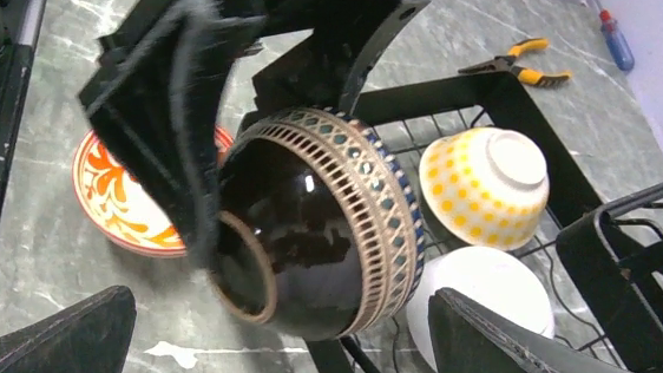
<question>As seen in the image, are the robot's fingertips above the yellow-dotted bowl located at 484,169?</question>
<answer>no</answer>
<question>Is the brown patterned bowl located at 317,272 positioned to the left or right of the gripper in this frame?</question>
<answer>right</answer>
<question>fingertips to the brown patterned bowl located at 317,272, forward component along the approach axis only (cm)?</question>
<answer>3.6 cm</answer>
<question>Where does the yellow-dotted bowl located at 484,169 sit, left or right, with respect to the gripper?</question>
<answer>right</answer>
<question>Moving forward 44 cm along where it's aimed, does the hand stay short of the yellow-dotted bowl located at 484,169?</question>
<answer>no</answer>
